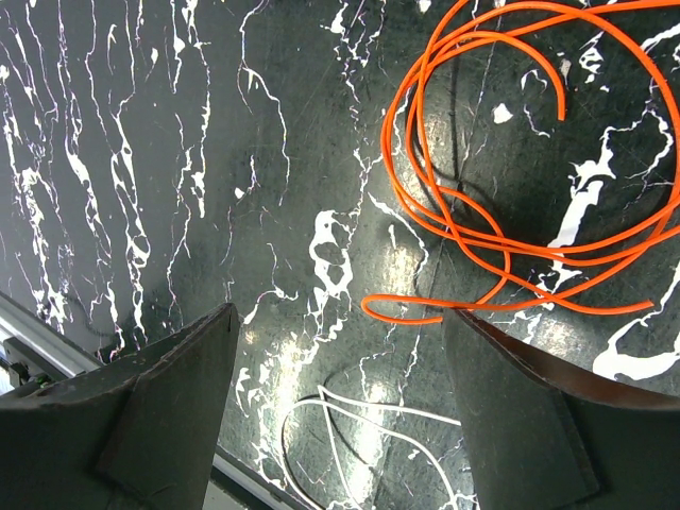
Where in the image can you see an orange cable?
(409, 319)

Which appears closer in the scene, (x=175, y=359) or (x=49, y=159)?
(x=175, y=359)

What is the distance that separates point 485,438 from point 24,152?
395 mm

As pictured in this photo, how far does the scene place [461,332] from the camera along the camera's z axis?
127 mm

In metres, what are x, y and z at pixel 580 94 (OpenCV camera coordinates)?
(0.076, -0.053, 0.133)

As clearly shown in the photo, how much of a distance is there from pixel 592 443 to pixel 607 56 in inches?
4.71

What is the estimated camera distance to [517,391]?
0.087 metres

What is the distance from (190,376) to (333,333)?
4.67 inches

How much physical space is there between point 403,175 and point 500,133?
0.135 feet

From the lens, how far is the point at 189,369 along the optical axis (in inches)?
4.03

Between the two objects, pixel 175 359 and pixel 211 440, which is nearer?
pixel 175 359

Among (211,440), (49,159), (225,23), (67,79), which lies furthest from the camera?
(49,159)

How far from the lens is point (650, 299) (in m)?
0.139

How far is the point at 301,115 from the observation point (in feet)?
0.620

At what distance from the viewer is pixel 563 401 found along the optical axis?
69mm

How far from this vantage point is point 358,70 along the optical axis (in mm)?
169

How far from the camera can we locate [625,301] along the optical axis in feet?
0.469

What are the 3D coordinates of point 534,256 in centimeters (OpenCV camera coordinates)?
(7.1, -0.1, 15.4)
